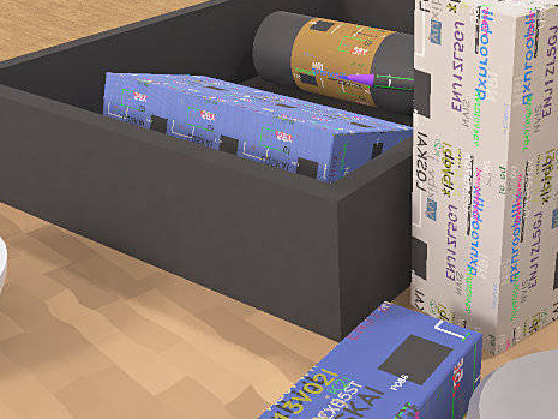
- Range to the point at 328,147?
a: 47.5 cm
b: 23.3 cm
- a
- Estimate the distance between the camera and the point at 143,167.
a: 205.2 cm
b: 97.6 cm
c: 46.4 cm
- c
- Is distance camera to the point at 336,312 smaller than 80 cm?
a: No
b: Yes
- b
